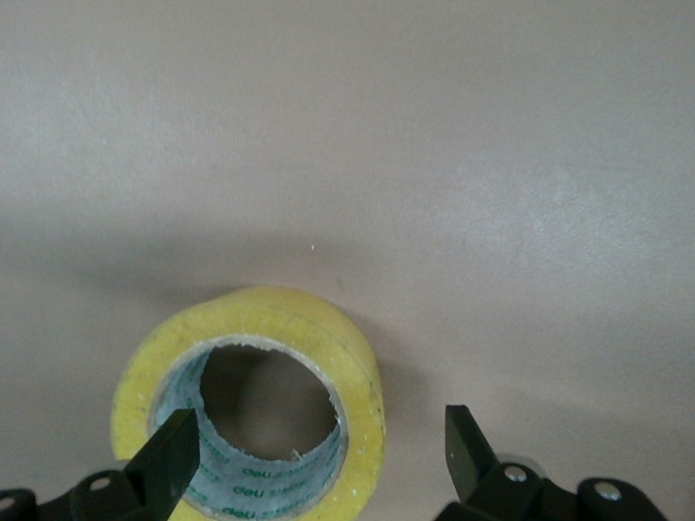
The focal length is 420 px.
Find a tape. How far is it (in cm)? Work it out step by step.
Position in the image: (329, 483)
Endpoints: (114, 403), (381, 403)
Apparent size = 381 − 114 = 267 px
True size ≈ 10.8 cm
Depth = focal length × true size / apparent size = 420 × 10.8 / 267 = 17.0 cm
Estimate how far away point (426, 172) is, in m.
0.204
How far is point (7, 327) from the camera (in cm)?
21.6
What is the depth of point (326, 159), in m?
0.205
